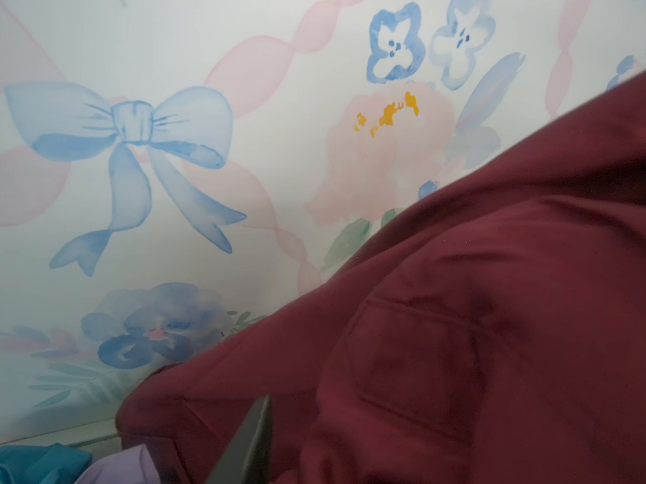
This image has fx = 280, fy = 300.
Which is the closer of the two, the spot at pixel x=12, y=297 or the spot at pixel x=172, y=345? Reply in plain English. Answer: I'd say the spot at pixel x=12, y=297.
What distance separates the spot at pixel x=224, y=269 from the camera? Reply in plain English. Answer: The spot at pixel x=224, y=269 sits about 32.1 cm away.
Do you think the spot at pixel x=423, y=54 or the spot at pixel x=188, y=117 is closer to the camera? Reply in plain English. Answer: The spot at pixel x=188, y=117 is the nearer one.
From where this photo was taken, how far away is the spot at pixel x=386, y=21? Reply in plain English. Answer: Around 24.4 cm.
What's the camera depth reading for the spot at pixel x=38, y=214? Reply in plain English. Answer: Depth: 22.2 cm.
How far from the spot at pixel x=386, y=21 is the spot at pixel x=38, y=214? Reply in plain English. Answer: Somewhere around 32.4 cm.
